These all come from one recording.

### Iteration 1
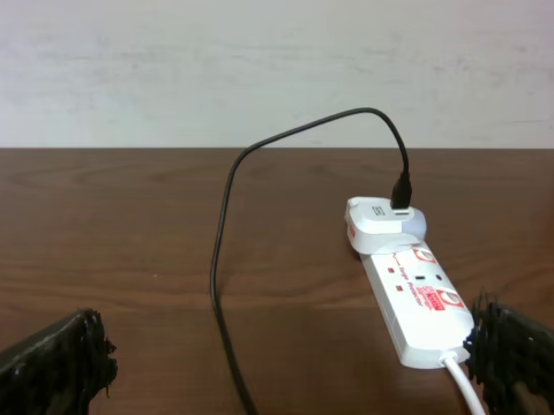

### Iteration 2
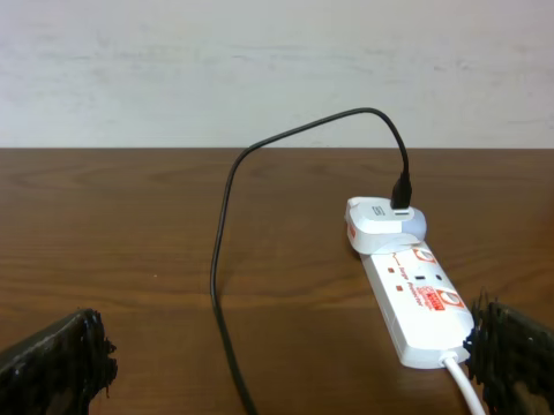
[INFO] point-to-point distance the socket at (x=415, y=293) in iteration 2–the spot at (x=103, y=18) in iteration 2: 53 cm.
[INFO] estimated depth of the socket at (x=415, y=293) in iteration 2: 30 cm.
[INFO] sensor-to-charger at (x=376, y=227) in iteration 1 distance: 34 cm.
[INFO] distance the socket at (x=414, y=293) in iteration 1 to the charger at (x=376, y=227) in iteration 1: 7 cm.
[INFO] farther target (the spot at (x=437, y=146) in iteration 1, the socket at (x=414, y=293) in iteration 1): The spot at (x=437, y=146) in iteration 1.
